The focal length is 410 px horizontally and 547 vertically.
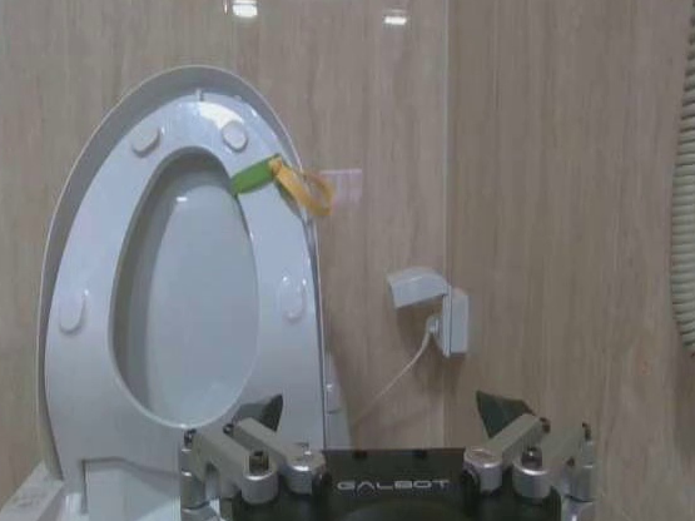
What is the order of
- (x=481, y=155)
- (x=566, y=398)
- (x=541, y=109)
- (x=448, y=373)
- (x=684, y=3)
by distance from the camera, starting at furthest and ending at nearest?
(x=448, y=373) → (x=481, y=155) → (x=541, y=109) → (x=566, y=398) → (x=684, y=3)

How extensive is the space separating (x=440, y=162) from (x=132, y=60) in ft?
2.261

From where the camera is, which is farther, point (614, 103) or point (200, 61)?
point (200, 61)

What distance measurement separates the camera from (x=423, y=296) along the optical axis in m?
0.799

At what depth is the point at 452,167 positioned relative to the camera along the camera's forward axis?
0.883m

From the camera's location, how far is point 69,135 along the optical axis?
87.8 centimetres

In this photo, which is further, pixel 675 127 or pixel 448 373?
pixel 448 373

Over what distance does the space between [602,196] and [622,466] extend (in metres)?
0.205

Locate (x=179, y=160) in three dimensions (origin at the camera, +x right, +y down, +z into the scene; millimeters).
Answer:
(-259, -116, 637)

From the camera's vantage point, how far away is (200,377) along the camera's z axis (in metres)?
0.625

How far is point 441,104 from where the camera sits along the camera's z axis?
0.919 metres

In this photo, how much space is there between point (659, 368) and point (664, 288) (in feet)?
0.174

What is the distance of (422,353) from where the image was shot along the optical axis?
942 mm

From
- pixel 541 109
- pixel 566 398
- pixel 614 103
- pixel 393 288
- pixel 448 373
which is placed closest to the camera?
pixel 614 103

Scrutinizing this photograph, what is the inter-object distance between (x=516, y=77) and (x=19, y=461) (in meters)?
1.148

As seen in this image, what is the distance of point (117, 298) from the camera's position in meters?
0.596

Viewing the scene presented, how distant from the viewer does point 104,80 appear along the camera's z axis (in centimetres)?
88.0

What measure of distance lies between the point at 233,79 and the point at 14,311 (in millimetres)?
645

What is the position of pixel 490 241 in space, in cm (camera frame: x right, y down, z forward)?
(24.7, -2.6, 68.8)

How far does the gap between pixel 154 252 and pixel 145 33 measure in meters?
0.449

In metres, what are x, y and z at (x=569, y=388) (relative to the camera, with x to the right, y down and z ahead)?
(0.264, 0.114, 0.461)

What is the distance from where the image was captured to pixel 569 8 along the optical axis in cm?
46.8
